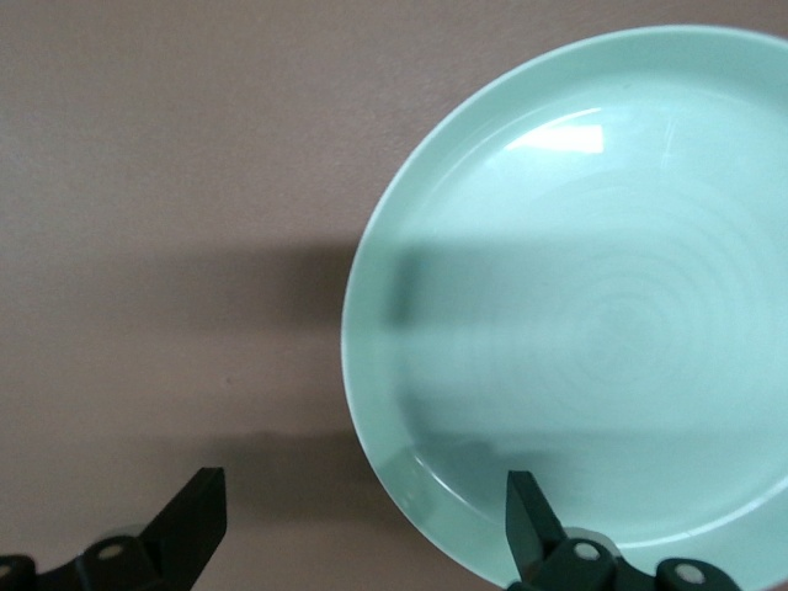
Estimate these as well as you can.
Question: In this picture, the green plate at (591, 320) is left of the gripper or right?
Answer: right

